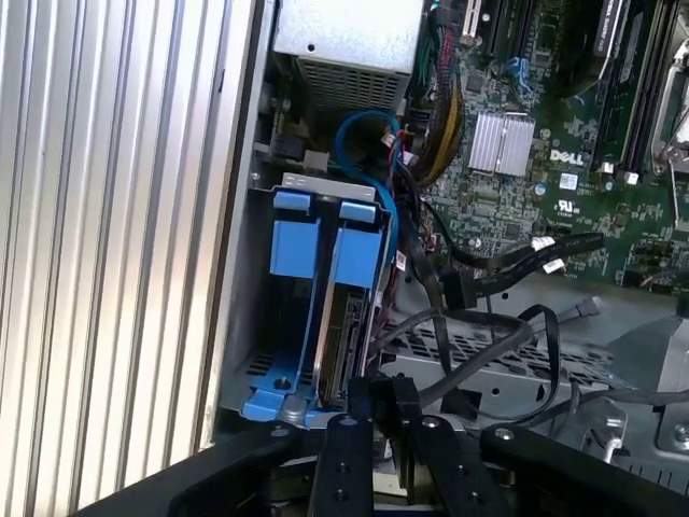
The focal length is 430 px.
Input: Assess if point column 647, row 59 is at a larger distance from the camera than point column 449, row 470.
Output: yes
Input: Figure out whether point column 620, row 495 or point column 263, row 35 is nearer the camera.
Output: Going with point column 620, row 495.
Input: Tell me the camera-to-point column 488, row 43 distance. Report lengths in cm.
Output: 31.3 centimeters from the camera.
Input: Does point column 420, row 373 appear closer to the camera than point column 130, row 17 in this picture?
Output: yes
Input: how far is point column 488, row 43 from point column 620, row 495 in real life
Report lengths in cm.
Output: Approximately 31.6 centimeters.
